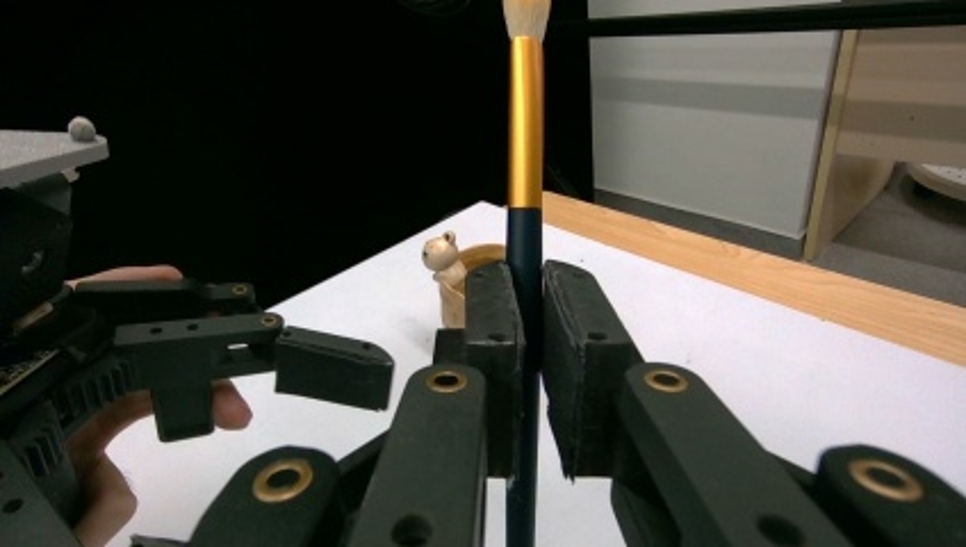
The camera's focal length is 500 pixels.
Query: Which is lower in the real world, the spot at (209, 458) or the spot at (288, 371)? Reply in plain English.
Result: It's the spot at (209, 458).
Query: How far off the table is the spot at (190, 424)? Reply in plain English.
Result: Its height is 14.3 cm.
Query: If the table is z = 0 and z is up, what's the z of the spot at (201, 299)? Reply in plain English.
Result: It's 18.0 cm up.
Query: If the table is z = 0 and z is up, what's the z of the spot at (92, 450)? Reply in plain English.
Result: It's 14.0 cm up.
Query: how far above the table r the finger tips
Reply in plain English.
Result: I'd estimate 19.3 cm.
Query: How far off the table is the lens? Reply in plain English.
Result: It's 25.7 cm up.
